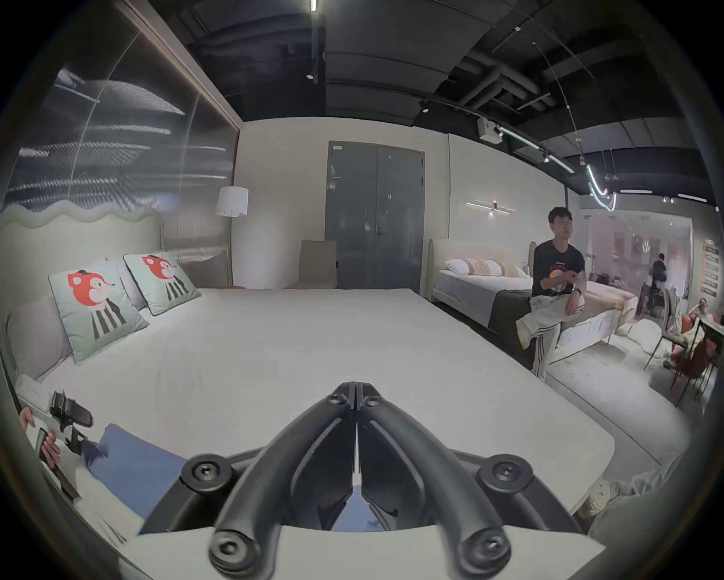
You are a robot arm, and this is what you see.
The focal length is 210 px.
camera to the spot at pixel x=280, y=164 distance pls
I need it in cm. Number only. 254.3
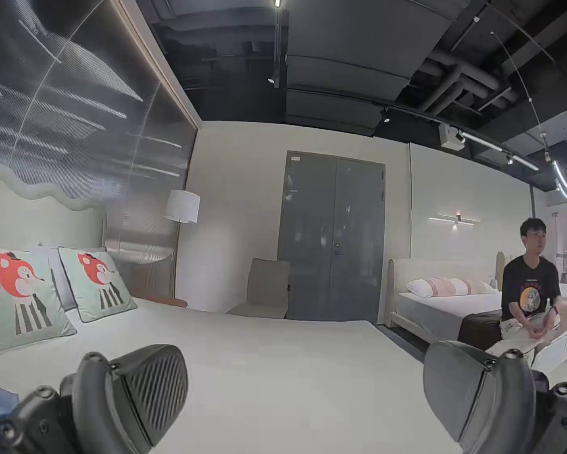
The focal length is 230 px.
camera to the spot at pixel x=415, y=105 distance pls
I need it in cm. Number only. 305.5
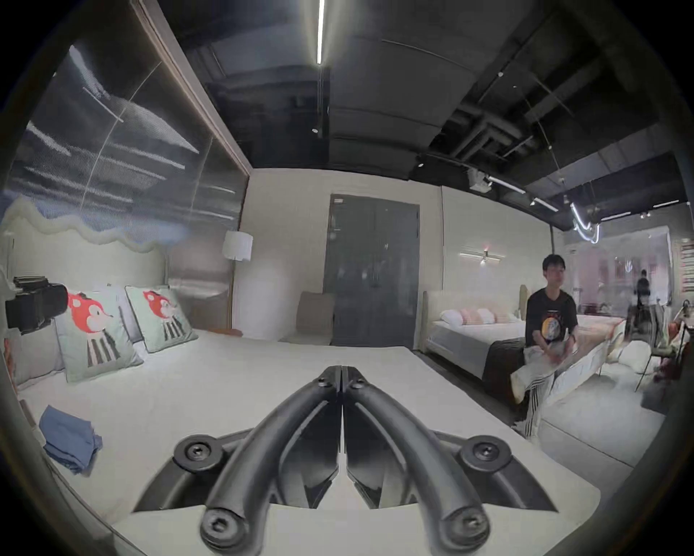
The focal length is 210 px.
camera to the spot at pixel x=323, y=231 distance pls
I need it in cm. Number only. 296.7
